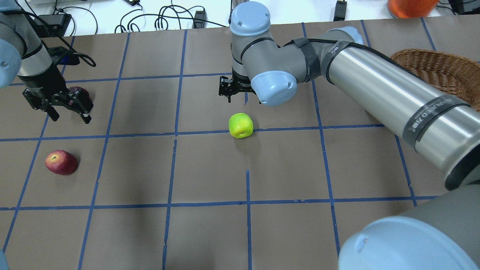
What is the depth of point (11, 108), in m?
0.983
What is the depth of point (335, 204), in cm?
77.1
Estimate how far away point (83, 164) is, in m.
0.868
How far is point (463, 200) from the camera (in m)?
0.213
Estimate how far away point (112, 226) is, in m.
0.776
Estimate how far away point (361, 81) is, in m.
0.397
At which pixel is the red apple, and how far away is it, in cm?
(59, 162), 80.2 cm
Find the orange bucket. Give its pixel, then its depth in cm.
(407, 9), 108.8 cm
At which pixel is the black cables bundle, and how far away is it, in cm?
(160, 18), 118.9 cm
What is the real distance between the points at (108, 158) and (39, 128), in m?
0.308
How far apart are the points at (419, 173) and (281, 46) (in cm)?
64.7
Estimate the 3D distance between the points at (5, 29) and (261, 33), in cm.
44.6
